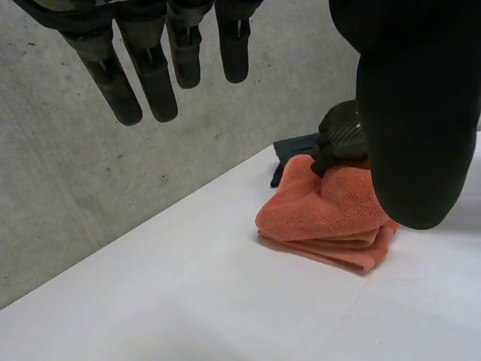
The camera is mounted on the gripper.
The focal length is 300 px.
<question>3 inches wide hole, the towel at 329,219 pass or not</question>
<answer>Nope.</answer>
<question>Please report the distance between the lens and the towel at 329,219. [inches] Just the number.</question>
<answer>14.2</answer>
